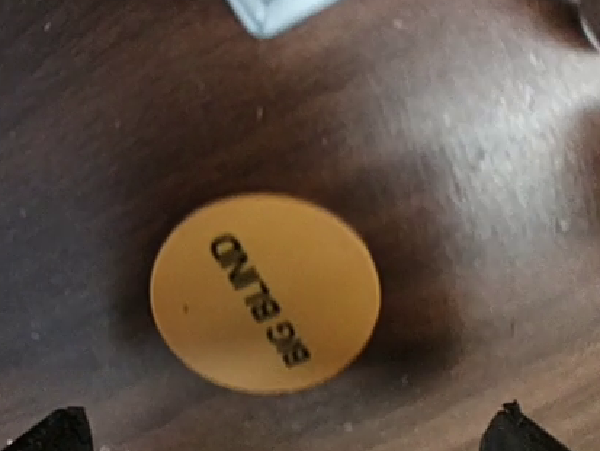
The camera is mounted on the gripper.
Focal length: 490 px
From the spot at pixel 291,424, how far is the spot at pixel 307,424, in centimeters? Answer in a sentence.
The distance separating the spot at pixel 291,424 and the spot at pixel 307,424 is roughly 0.4 centimeters.
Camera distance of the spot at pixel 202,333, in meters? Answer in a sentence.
Along the camera's viewing axis, the spot at pixel 202,333 is 0.103 meters out.
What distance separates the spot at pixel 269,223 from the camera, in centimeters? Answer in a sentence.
The spot at pixel 269,223 has a depth from the camera of 9.3 centimeters.
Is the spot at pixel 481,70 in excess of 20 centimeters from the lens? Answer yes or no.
no
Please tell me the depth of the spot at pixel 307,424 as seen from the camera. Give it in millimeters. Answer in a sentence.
The distance from the camera to the spot at pixel 307,424 is 120 millimeters.
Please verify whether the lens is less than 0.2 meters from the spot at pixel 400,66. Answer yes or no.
yes
